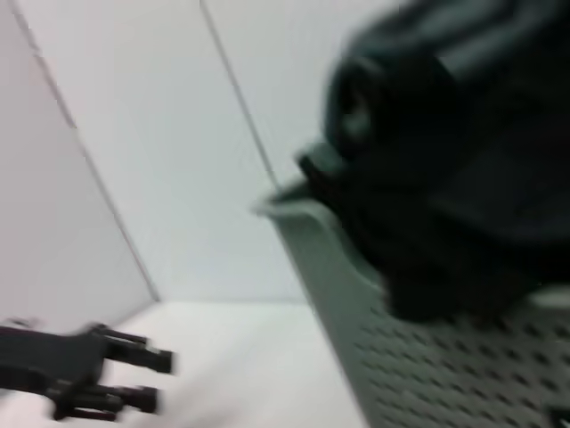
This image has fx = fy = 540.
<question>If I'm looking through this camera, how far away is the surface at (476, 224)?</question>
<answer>approx. 174 mm</answer>
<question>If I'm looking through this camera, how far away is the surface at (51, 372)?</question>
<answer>approx. 407 mm</answer>
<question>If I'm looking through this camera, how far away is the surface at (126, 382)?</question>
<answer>approx. 633 mm</answer>
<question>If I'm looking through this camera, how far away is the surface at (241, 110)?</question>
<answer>approx. 605 mm</answer>
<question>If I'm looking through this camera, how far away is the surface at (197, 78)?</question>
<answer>approx. 625 mm</answer>
